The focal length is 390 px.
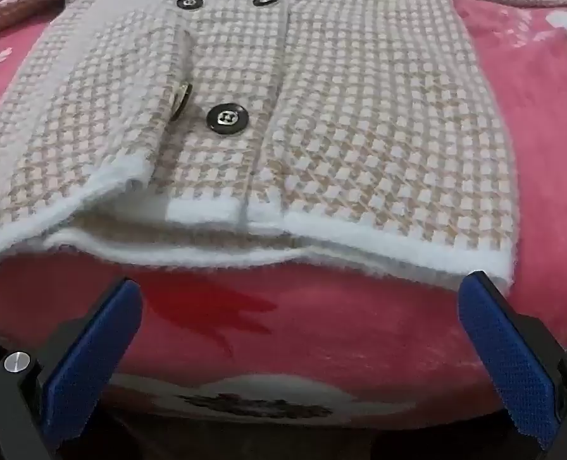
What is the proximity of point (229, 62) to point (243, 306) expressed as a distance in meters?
0.185

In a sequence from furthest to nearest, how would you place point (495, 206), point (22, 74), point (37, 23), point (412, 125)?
1. point (37, 23)
2. point (22, 74)
3. point (412, 125)
4. point (495, 206)

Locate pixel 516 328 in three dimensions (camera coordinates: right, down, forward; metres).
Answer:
(0.052, 0.024, 0.076)

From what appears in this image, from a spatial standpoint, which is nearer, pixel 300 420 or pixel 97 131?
pixel 97 131

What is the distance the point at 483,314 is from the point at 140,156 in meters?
0.178

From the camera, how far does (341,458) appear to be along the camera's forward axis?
1.895 feet

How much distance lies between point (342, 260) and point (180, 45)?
206mm

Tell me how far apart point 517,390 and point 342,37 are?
307 mm

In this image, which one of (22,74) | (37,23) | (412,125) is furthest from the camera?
(37,23)

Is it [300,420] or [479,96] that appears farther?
[300,420]

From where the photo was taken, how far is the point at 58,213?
0.203 metres

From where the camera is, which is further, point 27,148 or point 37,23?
point 37,23

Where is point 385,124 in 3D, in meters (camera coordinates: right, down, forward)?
(0.066, -0.068, 0.239)

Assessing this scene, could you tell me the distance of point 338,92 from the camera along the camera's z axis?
26.1 centimetres

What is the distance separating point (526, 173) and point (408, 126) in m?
0.090

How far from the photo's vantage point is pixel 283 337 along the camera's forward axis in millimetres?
220

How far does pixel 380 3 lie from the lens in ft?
1.111

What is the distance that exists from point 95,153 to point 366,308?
0.189 m

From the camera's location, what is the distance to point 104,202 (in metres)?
0.202

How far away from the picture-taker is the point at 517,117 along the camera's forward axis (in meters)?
0.255

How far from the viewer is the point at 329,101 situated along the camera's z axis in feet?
0.833

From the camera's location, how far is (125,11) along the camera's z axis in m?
0.337

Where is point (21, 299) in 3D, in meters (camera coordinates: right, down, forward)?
(-0.188, 0.057, 0.232)
